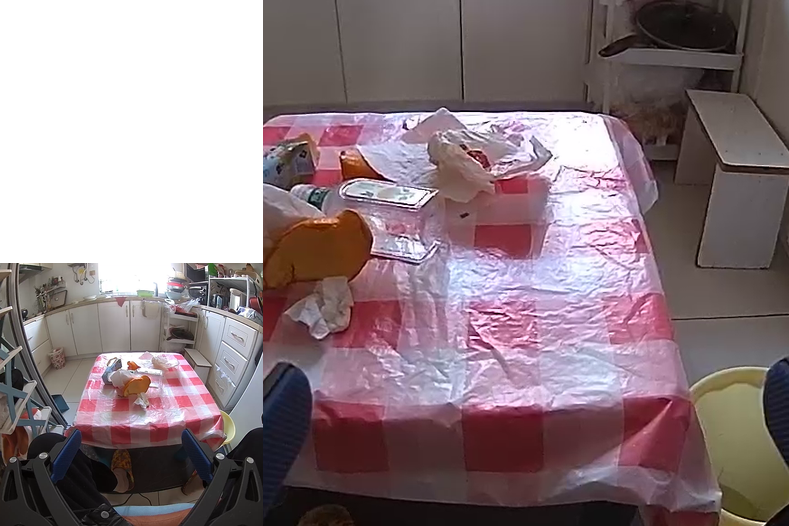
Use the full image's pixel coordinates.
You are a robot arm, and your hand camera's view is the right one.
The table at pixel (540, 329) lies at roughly 44 cm from the camera.
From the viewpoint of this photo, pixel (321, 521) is 64 cm away.
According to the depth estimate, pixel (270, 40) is 146 cm from the camera.
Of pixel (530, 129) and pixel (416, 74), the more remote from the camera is pixel (416, 74).
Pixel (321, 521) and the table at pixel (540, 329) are 45 cm apart.
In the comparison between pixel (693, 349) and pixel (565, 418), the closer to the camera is pixel (565, 418).
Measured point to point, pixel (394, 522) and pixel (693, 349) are 59 cm apart.
